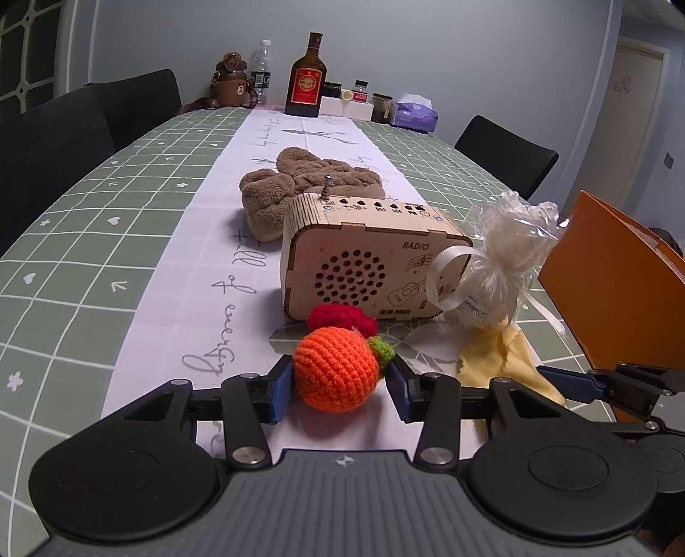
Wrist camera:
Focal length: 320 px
Judging by eye, the brown plush towel at (267, 190) is 24.2cm from the camera.
Between the orange ball at (334, 362) and the orange-rimmed box at (615, 281), the one that comes first in depth is the orange ball.
Looking through the camera, the radio at (360, 252) is about 17.4cm away.
From the image, the width of the orange ball at (334, 362) is estimated at 3.7cm.
